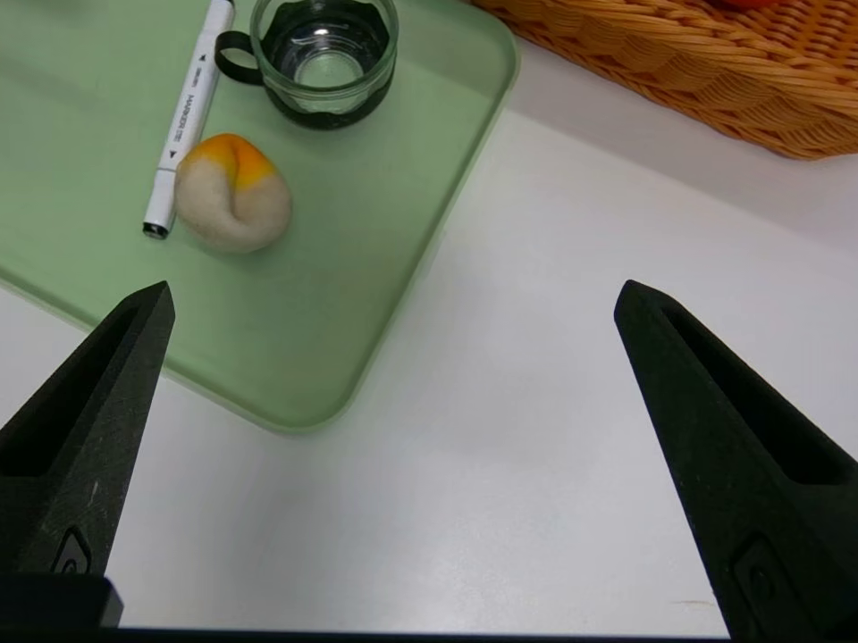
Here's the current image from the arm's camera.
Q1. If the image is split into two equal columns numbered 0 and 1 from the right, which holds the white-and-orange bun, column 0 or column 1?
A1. Column 1.

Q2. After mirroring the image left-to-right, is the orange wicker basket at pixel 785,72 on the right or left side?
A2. Left.

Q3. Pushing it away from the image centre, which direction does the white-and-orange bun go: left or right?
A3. Left.

